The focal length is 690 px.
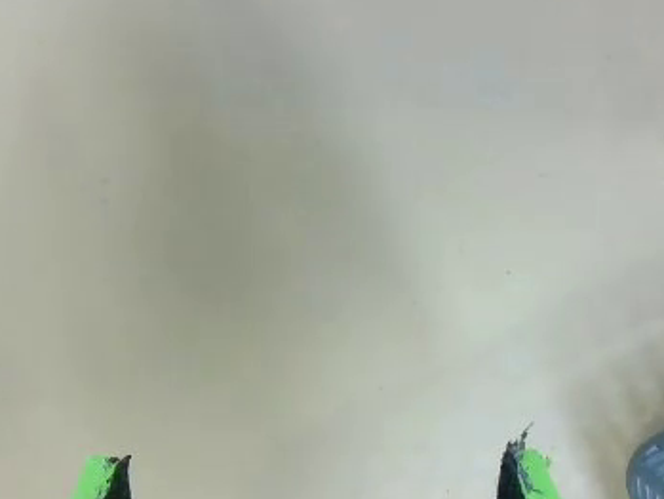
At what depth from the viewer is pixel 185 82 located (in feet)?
0.945

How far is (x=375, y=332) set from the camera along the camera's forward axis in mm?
289

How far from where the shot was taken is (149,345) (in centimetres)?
29.0

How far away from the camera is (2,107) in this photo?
28.9cm

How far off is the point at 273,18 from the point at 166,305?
0.133 m

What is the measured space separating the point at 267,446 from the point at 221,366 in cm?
4.0

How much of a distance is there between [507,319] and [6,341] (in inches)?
8.89

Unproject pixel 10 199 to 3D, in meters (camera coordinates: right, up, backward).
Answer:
(-0.146, 0.024, -0.290)

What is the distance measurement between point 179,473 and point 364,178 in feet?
0.503

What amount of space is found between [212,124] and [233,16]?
4.9cm

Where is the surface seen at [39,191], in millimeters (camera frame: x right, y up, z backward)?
(-131, 27, -290)

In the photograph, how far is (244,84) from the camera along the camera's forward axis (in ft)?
0.945

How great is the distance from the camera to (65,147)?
0.289 meters

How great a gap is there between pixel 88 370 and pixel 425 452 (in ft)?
0.504

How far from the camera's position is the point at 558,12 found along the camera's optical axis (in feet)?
0.939

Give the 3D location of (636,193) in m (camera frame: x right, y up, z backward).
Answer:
(0.136, 0.026, -0.287)

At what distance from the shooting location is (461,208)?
0.945ft

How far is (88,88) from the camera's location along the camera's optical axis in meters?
0.288
